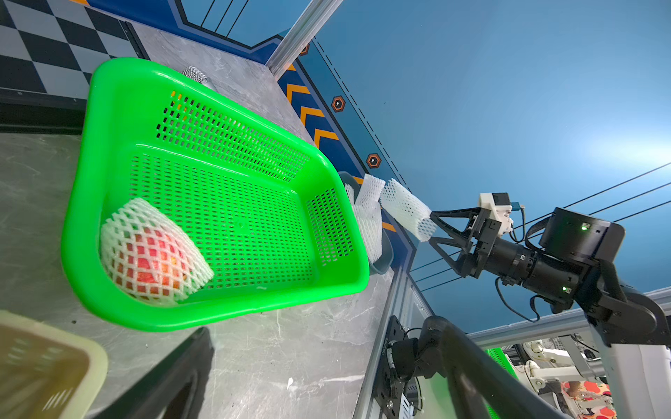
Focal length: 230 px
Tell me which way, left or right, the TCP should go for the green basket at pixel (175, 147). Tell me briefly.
Left!
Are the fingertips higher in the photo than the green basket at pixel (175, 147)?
No.
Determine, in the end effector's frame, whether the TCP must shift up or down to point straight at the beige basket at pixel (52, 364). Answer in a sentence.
To aim directly at the beige basket at pixel (52, 364), the end effector must shift, in its own frame, down.
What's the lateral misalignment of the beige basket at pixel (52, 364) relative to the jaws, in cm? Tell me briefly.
Estimate: 17.8 centimetres left.
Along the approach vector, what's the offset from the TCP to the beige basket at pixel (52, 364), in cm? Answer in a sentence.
The beige basket at pixel (52, 364) is 2.9 centimetres ahead.
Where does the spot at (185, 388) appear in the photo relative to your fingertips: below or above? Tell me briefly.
The spot at (185, 388) appears below the fingertips in the photo.
